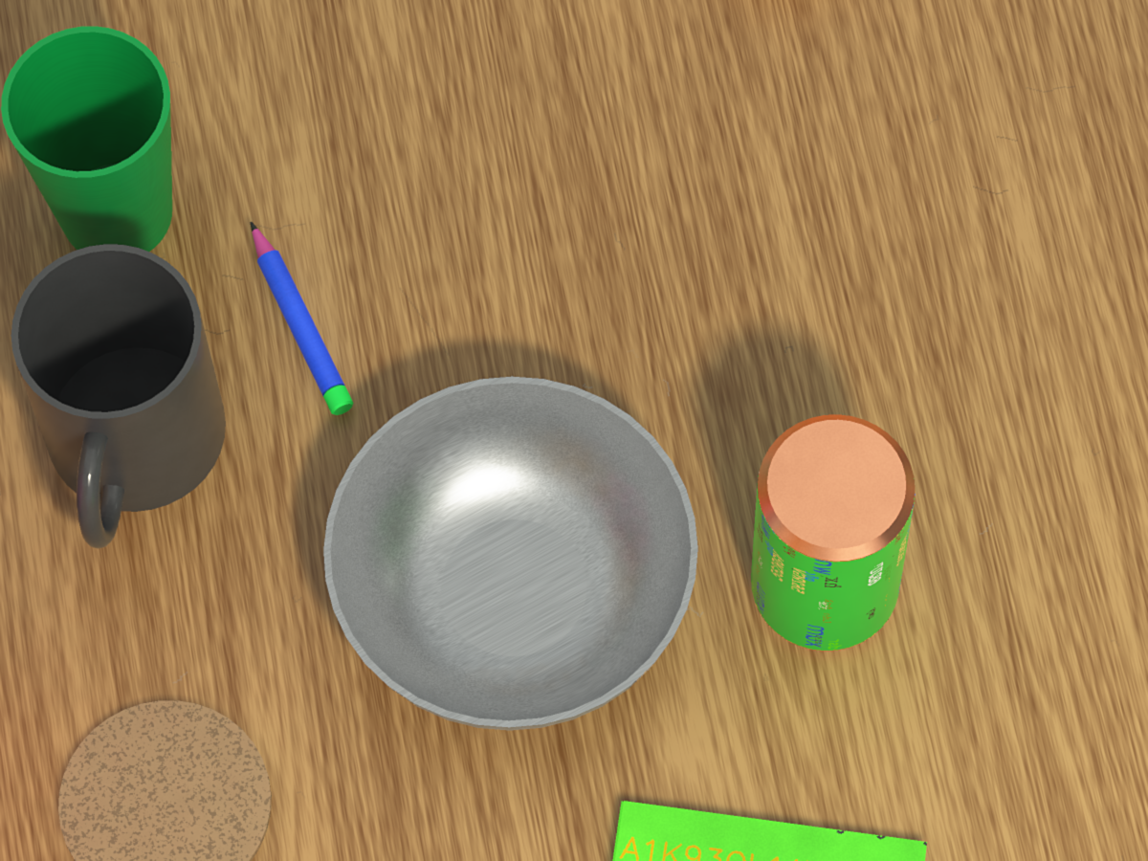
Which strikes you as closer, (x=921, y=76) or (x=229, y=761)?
(x=229, y=761)

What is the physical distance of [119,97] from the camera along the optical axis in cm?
185.9

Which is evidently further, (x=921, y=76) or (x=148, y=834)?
(x=921, y=76)

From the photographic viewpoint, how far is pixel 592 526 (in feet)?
6.027

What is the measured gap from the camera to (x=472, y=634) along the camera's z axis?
182.1 cm

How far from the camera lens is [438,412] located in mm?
1820

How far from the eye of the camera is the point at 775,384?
1.868m

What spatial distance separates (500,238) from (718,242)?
0.330ft

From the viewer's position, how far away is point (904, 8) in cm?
194.0

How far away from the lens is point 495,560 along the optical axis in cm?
183.4

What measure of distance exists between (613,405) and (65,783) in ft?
0.957

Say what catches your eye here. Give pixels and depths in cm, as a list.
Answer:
- bowl (511,553): 183.5 cm
- can (830,531): 171.0 cm

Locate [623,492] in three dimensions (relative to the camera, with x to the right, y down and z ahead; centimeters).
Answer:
(2.2, 2.7, 182.8)

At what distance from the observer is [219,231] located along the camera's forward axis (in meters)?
1.902

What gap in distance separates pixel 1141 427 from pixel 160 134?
0.460m

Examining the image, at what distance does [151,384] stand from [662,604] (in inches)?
10.22

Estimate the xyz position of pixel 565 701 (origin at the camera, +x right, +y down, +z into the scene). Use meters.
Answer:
(-0.004, 0.118, 1.790)
